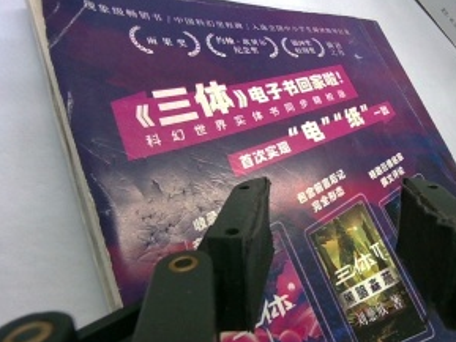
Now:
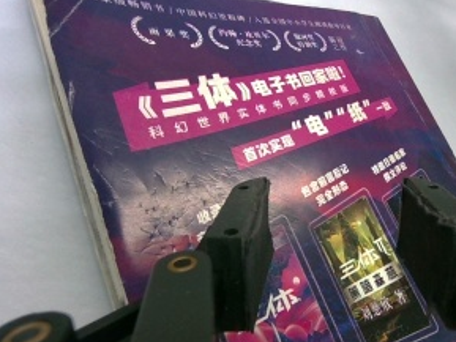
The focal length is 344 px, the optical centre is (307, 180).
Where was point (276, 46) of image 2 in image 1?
[274, 53]
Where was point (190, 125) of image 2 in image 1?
[187, 133]
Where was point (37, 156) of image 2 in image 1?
[37, 165]
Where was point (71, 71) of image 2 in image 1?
[70, 82]
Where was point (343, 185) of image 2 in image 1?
[339, 191]
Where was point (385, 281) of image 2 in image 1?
[381, 286]
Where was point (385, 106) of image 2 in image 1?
[383, 110]
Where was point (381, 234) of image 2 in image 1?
[377, 238]
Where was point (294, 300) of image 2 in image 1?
[289, 306]
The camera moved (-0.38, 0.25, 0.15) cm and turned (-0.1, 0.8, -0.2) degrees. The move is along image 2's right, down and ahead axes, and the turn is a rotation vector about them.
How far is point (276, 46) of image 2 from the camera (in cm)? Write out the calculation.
Match in image 1: (274, 53)
Lens distortion: small
With the camera's turn undone = (274, 53) rotated by (0.1, -0.8, 0.2) degrees = (270, 52)
Shift in x = 270 - 276 = -6 px, too small to triangulate
Estimated depth ≈ 18.0 cm
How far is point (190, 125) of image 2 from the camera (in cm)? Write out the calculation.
Match in image 1: (187, 133)
Lens distortion: small
With the camera's turn undone = (187, 133) rotated by (0.1, -0.8, 0.2) degrees = (182, 132)
Shift in x = 182 - 190 = -8 px, too small to triangulate
Estimated depth ≈ 13.4 cm
